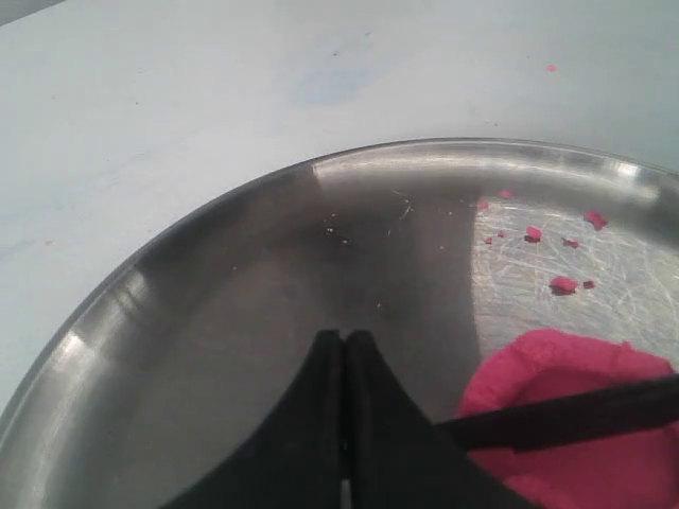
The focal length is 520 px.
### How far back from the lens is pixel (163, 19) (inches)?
17.3 inches, roughly.

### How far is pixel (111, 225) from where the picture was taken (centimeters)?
Maybe 23.5 centimeters.

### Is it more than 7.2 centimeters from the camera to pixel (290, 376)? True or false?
true

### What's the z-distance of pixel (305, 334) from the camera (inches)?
It's roughly 7.1 inches from the lens.

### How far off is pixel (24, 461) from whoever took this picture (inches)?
Close to 5.4 inches.

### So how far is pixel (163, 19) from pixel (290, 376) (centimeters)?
I get 37.4 centimeters.

